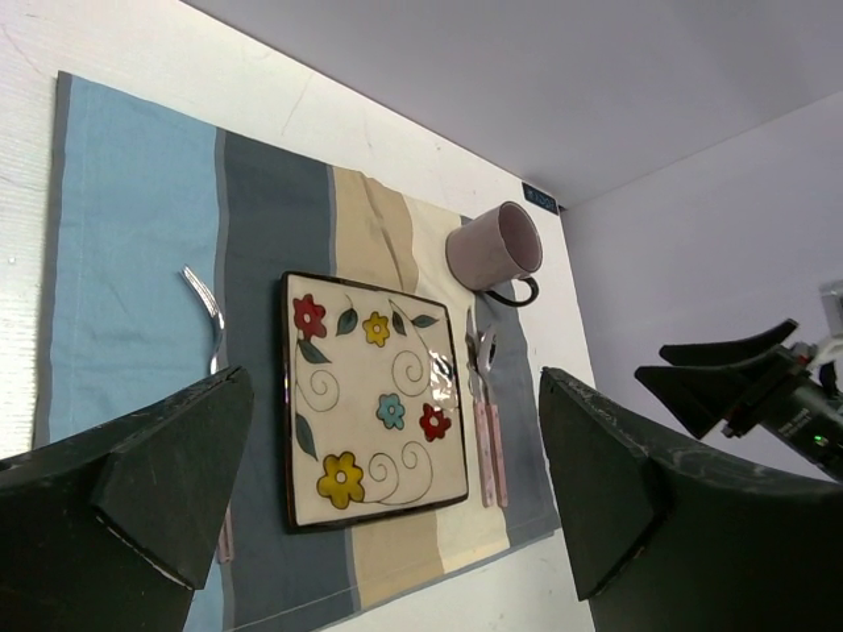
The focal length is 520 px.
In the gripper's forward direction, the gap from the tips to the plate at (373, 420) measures 149 mm.
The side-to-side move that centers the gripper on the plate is 31 mm to the left.
